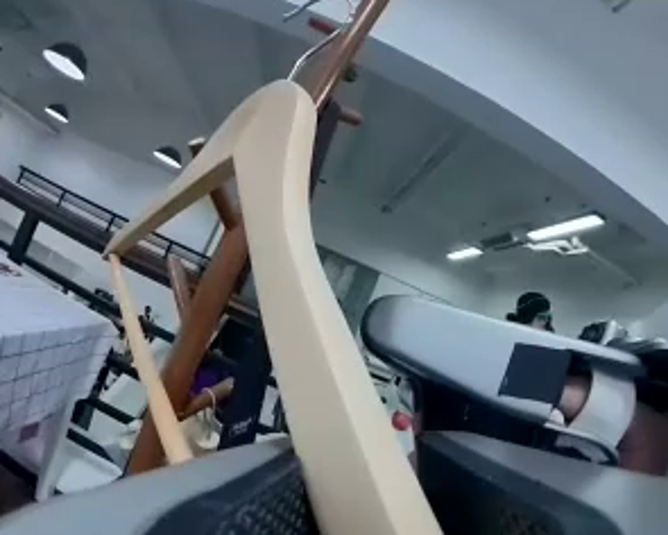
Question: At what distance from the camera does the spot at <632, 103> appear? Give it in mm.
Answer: 1417

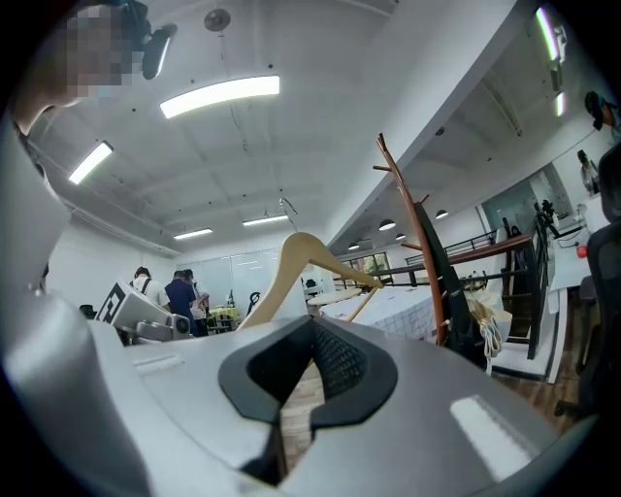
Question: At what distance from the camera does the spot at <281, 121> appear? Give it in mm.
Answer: 2057

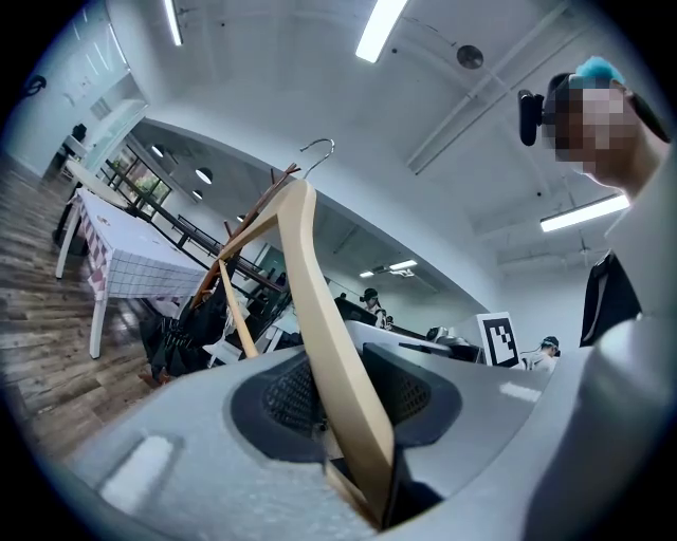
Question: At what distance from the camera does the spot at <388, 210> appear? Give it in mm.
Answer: 1968

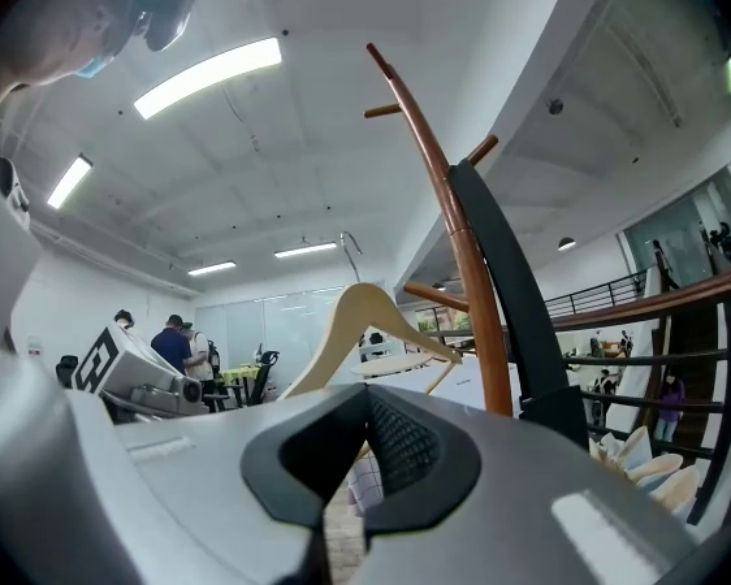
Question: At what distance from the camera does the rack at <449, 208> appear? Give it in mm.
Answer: 220

